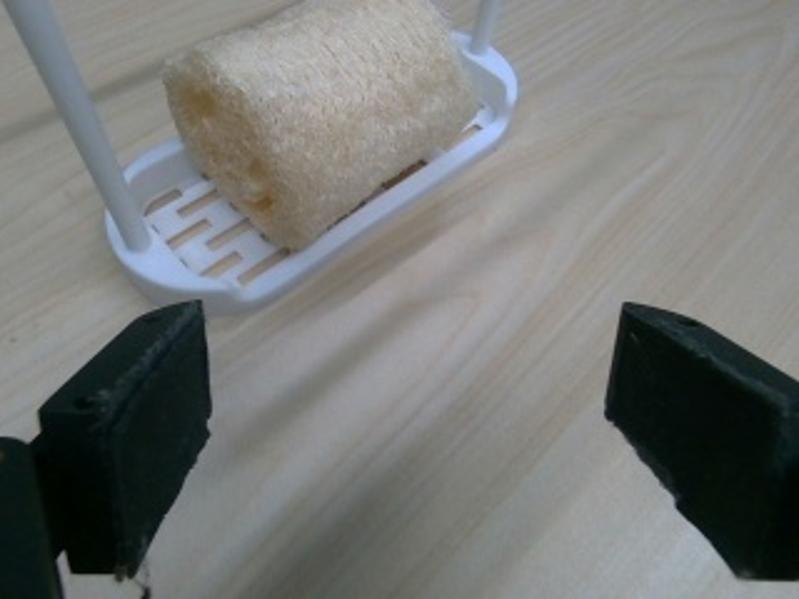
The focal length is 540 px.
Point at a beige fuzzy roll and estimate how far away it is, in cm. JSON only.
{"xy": [320, 96], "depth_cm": 14.3}
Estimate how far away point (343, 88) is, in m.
0.15
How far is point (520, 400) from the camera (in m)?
0.16
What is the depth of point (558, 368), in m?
0.17
